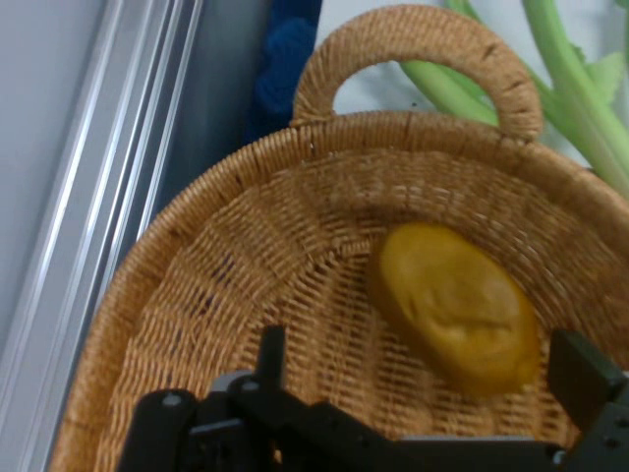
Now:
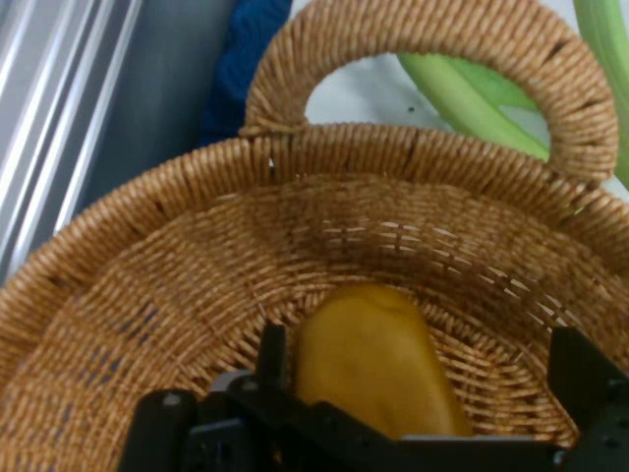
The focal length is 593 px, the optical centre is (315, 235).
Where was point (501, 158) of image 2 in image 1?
[467, 127]
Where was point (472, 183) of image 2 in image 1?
[451, 147]
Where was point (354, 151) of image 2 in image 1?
[368, 131]
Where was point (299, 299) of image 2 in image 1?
[337, 248]
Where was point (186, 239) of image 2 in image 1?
[254, 205]
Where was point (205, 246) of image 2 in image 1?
[267, 211]
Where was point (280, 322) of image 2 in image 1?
[325, 265]
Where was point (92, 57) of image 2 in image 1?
[162, 88]
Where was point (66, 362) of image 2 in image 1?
[178, 296]
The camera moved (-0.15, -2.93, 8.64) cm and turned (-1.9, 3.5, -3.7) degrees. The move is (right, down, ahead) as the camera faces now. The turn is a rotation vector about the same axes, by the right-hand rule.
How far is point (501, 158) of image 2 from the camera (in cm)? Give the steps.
Match in image 1: (467, 127)
Lens distortion: small
Without the rotation = (467, 127) rotated by (1.9, -3.5, 3.7) degrees = (437, 117)
Shift in x = 437 - 501 = -64 px
Pixels from centre = 437 - 315 = 122 px
Depth = (focal length · move right - pixels from centre · move ahead) / shift = (593 · (-0.15) - 122 · 8.64) / (-64) = (-88.95 - 1054.08) / (-64) = -1143.03 / (-64) = 17.9 cm
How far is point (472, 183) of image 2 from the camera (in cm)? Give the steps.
Match in image 1: (451, 147)
Lens distortion: small
Without the rotation = (451, 147) rotated by (1.9, -3.5, 3.7) degrees = (420, 136)
Shift in x = 420 - 472 = -52 px
Pixels from centre = 420 - 315 = 105 px
Depth = (focal length · move right - pixels from centre · move ahead) / shift = (593 · (-0.15) - 105 · 8.64) / (-52) = (-88.95 - 907.2) / (-52) = -996.15 / (-52) = 19.2 cm
